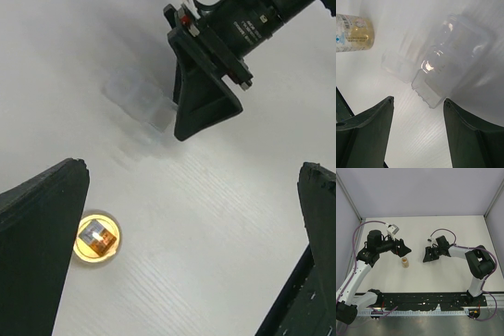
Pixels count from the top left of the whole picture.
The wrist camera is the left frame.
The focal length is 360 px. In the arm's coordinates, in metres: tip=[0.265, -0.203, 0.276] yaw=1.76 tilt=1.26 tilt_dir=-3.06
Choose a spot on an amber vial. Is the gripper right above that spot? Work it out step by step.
Amber vial: at (97, 239)
Going straight down, the gripper lands at: (118, 226)
Error right in the image ≈ -0.026 m
Error up in the image ≈ -0.018 m
Image right, in the arm's axes = (cos(yaw), sin(yaw)) = (cos(1.76), sin(1.76)) = (-0.188, 0.982)
Image up, in the arm's axes = (-sin(yaw), cos(yaw)) = (-0.982, -0.188)
Move = error right · image right + error up · image up = -0.026 · (-0.188, 0.982) + (-0.018) · (-0.982, -0.188) = (0.023, -0.022) m
Goal = tip + move = (0.265, -0.203) + (0.023, -0.022) = (0.288, -0.225) m
Distance to move = √(0.023² + (-0.022)²) = 0.032 m
Lined up (within 0.02 m)? 0.032 ≥ 0.02, so no
